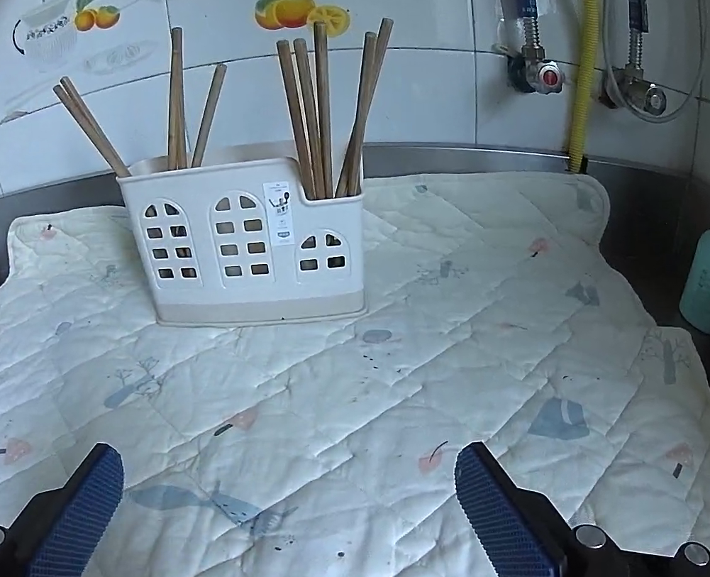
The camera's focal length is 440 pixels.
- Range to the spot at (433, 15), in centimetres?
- 39.9 centimetres or so.
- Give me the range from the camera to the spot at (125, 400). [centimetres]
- About 28.5 centimetres from the camera.
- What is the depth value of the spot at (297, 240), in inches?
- The spot at (297, 240) sits about 13.3 inches away.
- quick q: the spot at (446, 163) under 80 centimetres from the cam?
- yes
